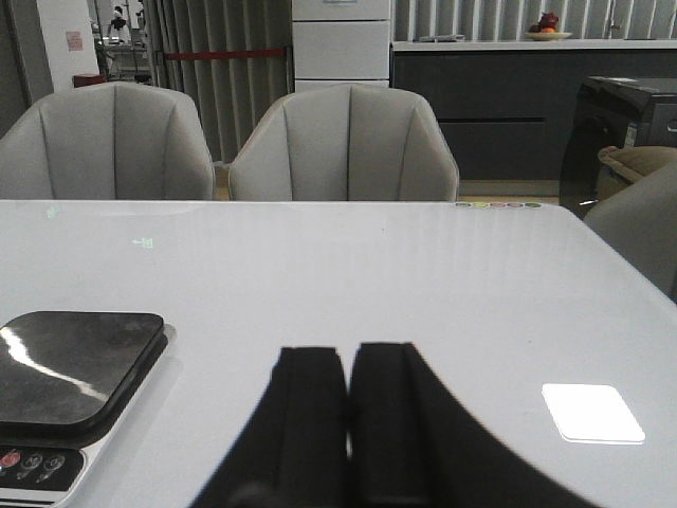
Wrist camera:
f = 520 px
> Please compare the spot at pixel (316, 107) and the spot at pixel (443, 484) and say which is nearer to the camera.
the spot at pixel (443, 484)
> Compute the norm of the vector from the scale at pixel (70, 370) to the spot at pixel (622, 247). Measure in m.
approx. 0.705 metres
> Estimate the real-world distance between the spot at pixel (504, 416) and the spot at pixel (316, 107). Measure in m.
approx. 0.898 metres
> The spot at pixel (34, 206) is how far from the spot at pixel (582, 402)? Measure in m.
approx. 0.869 metres
